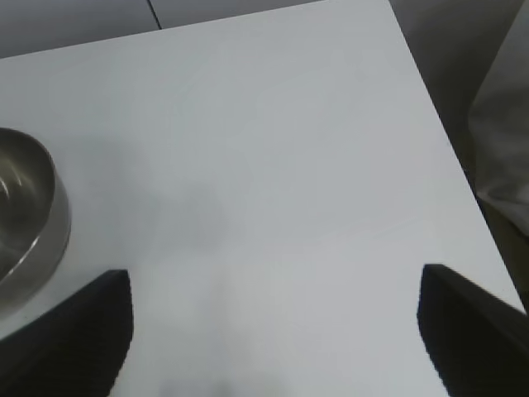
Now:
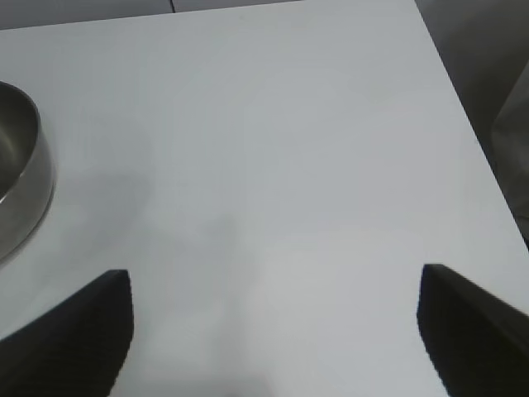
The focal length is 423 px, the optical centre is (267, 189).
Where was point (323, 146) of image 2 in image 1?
[306, 137]
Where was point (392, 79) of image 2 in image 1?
[371, 71]
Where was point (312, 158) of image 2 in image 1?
[296, 149]
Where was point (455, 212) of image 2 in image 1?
[431, 196]
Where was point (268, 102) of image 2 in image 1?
[252, 96]
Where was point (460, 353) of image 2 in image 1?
on the gripper
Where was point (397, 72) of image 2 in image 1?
[375, 64]
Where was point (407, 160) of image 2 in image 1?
[386, 148]
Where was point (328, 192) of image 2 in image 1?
[311, 180]
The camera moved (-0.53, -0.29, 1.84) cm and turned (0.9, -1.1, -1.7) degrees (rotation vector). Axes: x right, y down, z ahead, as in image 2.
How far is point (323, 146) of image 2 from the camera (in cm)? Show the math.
Same point in image 1: (306, 137)
Lens distortion: small
Without the rotation = (306, 137) rotated by (-0.9, 1.1, 1.7) degrees = (316, 145)
Shift in x = 316 - 323 = -7 px, too small to triangulate
Estimated depth: about 43.2 cm
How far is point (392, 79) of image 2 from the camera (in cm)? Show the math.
Same point in image 1: (371, 71)
Lens distortion: small
Without the rotation = (371, 71) rotated by (-0.9, 1.1, 1.7) degrees = (383, 81)
Shift in x = 383 - 392 = -9 px, too small to triangulate
Estimated depth: about 49.5 cm
